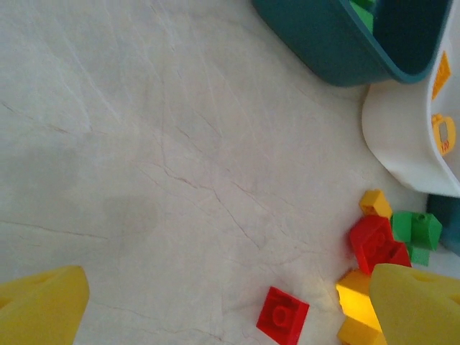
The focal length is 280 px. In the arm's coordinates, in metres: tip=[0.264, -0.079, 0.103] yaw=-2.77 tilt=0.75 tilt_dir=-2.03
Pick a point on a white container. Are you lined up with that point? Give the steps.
White container: at (398, 111)
Where the gripper would land, going straight down: (142, 237)
Gap right in the image ~ 0.197 m
Gap up in the image ~ 0.090 m
Image right, in the arm's axes = (cos(yaw), sin(yaw)) = (cos(-2.77), sin(-2.77)) = (-0.932, -0.363)
Image up, in the arm's axes = (-sin(yaw), cos(yaw)) = (0.363, -0.932)
Move = gap right * image right + gap up * image up = 0.197 * (-0.932, -0.363) + 0.090 * (0.363, -0.932) = (-0.151, -0.155) m
Goal = tip + move = (0.264, -0.079) + (-0.151, -0.155) = (0.113, -0.234) m
Length of the move = sqrt((-0.151)**2 + (-0.155)**2) = 0.216 m
Lined up (within 0.02 m)? 0.216 >= 0.02, so no
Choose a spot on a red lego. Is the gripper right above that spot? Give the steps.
Red lego: at (283, 314)
Where the gripper would land, going straight down: (142, 237)
Gap right in the image ~ 0.095 m
Gap up in the image ~ -0.063 m
Image right, in the arm's axes = (cos(yaw), sin(yaw)) = (cos(-2.77), sin(-2.77)) = (-0.932, -0.363)
Image up, in the arm's axes = (-sin(yaw), cos(yaw)) = (0.363, -0.932)
Move = gap right * image right + gap up * image up = 0.095 * (-0.932, -0.363) + (-0.063) * (0.363, -0.932) = (-0.111, 0.024) m
Goal = tip + move = (0.264, -0.079) + (-0.111, 0.024) = (0.153, -0.055) m
Length of the move = sqrt((-0.111)**2 + 0.024**2) = 0.114 m
Lined up (within 0.02 m)? 0.114 >= 0.02, so no
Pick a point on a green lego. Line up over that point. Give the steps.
Green lego: at (427, 228)
Where the gripper would land, going straight down: (142, 237)
Gap right in the image ~ 0.288 m
Gap up in the image ~ -0.019 m (measured parallel to the ground, though from here the point appears above the landing spot)
Image right, in the arm's axes = (cos(yaw), sin(yaw)) = (cos(-2.77), sin(-2.77)) = (-0.932, -0.363)
Image up, in the arm's axes = (-sin(yaw), cos(yaw)) = (0.363, -0.932)
Move = gap right * image right + gap up * image up = 0.288 * (-0.932, -0.363) + (-0.019) * (0.363, -0.932) = (-0.275, -0.087) m
Goal = tip + move = (0.264, -0.079) + (-0.275, -0.087) = (-0.011, -0.166) m
Length of the move = sqrt((-0.275)**2 + (-0.087)**2) = 0.288 m
Lined up to begin with (within 0.02 m)? 0.288 >= 0.02, so no
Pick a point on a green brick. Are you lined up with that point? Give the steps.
Green brick: at (401, 219)
Where the gripper would land, going straight down: (142, 237)
Gap right in the image ~ 0.264 m
Gap up in the image ~ -0.009 m (measured parallel to the ground, though from here the point appears above the landing spot)
Image right, in the arm's axes = (cos(yaw), sin(yaw)) = (cos(-2.77), sin(-2.77)) = (-0.932, -0.363)
Image up, in the arm's axes = (-sin(yaw), cos(yaw)) = (0.363, -0.932)
Move = gap right * image right + gap up * image up = 0.264 * (-0.932, -0.363) + (-0.009) * (0.363, -0.932) = (-0.249, -0.087) m
Goal = tip + move = (0.264, -0.079) + (-0.249, -0.087) = (0.015, -0.166) m
Length of the move = sqrt((-0.249)**2 + (-0.087)**2) = 0.264 m
Lined up (within 0.02 m)? 0.264 >= 0.02, so no
